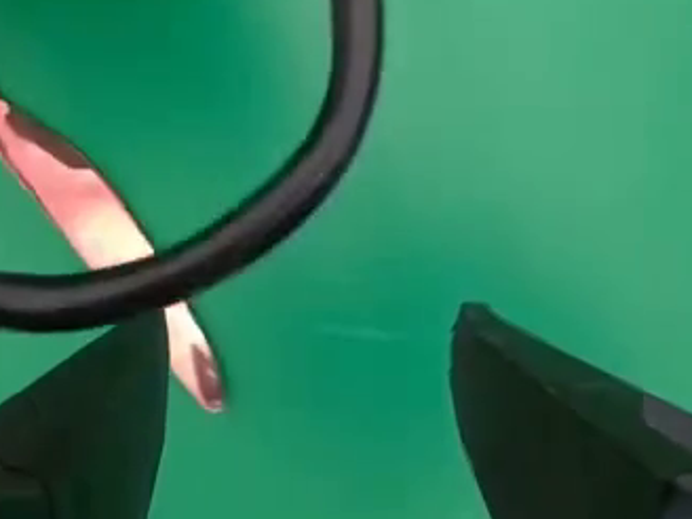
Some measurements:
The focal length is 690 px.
pixel 222,85 distance to camera (cm) = 19
camera-to-pixel 547,176 distance (cm) = 18
depth reading for pixel 136,64 (cm) = 19
viewer distance to pixel 214,349 (cm) = 19
measured distance pixel 686,218 to pixel 136,64 (cm) = 15
distance camera to pixel 309,26 (cm) = 19
distance camera to pixel 199,450 (cm) = 19
